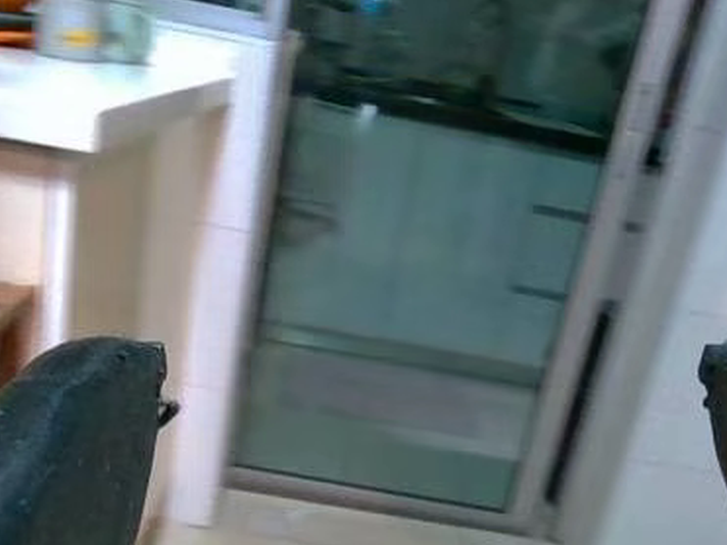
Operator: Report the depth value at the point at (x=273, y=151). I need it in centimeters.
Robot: Approx. 116.4 centimeters.
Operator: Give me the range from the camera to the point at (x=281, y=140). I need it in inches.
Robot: Approx. 47.6 inches.
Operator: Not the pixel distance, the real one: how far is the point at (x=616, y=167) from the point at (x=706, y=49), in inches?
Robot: Approx. 7.8 inches.
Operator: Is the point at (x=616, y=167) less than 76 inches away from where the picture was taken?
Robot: Yep.
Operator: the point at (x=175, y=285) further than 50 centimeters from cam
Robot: Yep.
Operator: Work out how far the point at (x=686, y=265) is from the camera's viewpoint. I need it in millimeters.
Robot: Approx. 1098 millimeters.
